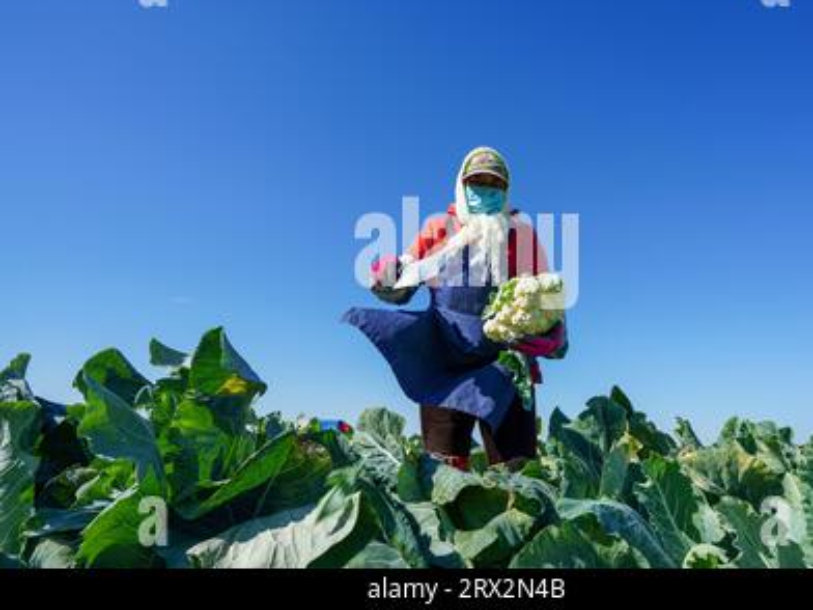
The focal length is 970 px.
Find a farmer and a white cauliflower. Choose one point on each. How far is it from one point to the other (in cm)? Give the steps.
Farmer: at (457, 322), depth ≈ 347.9 cm
White cauliflower: at (523, 308), depth ≈ 322.5 cm
Difference in the image plane ≈ 23.2 cm
Depth difference = 347.9 - 322.5 = 25.4 cm
Straight-line distance = √(difference in the image plane² + depth difference²) = √(23.2² + 25.4²) = 34.4 cm
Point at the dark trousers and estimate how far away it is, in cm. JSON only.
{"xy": [494, 442], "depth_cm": 341.1}
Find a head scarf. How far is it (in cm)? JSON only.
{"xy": [469, 235], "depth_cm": 366.6}
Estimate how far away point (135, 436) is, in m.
1.762
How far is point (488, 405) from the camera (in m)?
3.276
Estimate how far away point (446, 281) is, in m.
3.592
